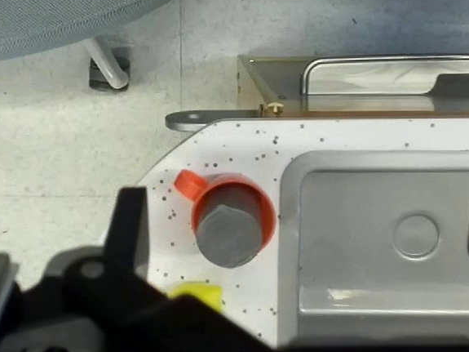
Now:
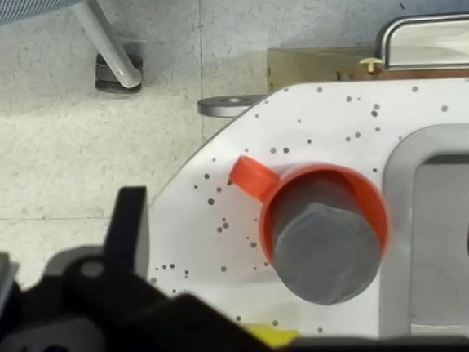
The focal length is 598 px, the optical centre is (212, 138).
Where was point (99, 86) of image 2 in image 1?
[92, 84]
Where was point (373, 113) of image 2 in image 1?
[274, 142]
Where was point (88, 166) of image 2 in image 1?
[82, 152]
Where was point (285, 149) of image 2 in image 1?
[215, 164]
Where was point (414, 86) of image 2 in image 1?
[302, 124]
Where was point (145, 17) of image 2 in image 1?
[133, 25]
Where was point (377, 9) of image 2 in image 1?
[332, 23]
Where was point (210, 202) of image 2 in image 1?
[164, 198]
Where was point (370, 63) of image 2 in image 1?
[275, 106]
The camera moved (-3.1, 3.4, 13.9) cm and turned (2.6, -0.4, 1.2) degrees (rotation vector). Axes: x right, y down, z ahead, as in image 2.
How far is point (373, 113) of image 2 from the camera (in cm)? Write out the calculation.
In image 1: (274, 142)
Lens distortion: small
Without the rotation = (274, 142) rotated by (-2.6, 0.4, -1.2) degrees = (279, 168)
Disparity in x = 279 - 373 = -94 px
Pixels from centre = 279 - 212 = 67 px
Depth = (focal length × move right - pixels from centre × move ahead) / disparity = (598 × (-3.1) - 67 × 13.9) / (-94) = (-1853.8 - 931.3) / (-94) = -2785.1 / (-94) = 29.6 cm
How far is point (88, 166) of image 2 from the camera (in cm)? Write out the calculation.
In image 1: (82, 152)
Lens distortion: small
Without the rotation = (82, 152) rotated by (-2.6, 0.4, -1.2) degrees = (87, 182)
Disparity in y = 182 - 166 = 16 px
Pixels from centre = 182 - 138 = 44 px
Depth = (focal length × move down - pixels from centre × move ahead) / disparity = (598 × 3.4 - 44 × 13.9) / 16 = (2033.2 - 611.6) / 16 = 1421.6 / 16 = 88.8 cm
